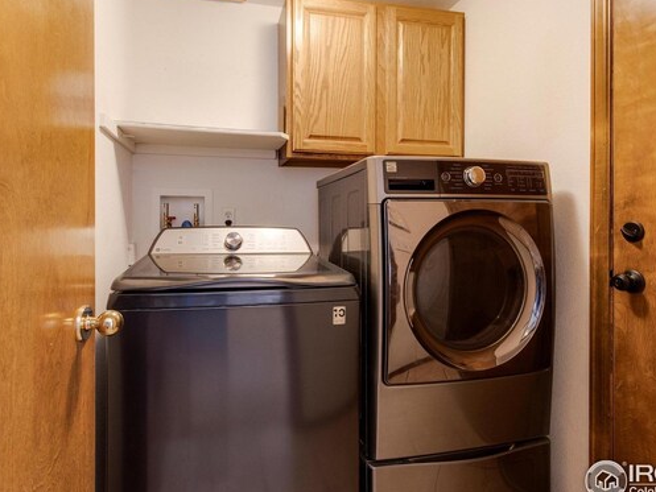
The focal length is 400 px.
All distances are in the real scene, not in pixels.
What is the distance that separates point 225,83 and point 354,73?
0.71m

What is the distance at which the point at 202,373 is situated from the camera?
3.84 feet

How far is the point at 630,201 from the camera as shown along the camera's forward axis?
1.24 meters

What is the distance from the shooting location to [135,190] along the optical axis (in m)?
1.99

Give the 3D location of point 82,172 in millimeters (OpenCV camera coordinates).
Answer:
(-527, -159, 850)

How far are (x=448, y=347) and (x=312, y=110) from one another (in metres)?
1.19

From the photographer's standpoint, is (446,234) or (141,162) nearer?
(446,234)

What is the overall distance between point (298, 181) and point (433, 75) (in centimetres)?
87

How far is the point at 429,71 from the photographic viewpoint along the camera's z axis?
1.98m

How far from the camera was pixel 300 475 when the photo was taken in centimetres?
125

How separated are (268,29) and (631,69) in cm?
167

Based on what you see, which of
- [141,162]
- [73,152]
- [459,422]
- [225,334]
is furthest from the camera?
[141,162]

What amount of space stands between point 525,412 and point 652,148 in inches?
38.2

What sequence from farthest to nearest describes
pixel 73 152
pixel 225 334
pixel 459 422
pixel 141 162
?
pixel 141 162
pixel 459 422
pixel 225 334
pixel 73 152

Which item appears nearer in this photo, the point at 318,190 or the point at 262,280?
the point at 262,280

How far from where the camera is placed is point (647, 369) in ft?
3.97

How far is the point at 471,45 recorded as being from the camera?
1997 mm

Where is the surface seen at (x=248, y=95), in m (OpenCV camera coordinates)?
(-0.42, -0.81, 2.13)

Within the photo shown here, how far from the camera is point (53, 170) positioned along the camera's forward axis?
70 cm

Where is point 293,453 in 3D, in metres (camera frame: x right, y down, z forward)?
(-0.11, 0.65, 1.24)

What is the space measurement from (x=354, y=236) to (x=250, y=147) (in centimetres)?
87

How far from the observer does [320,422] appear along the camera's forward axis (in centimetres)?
127
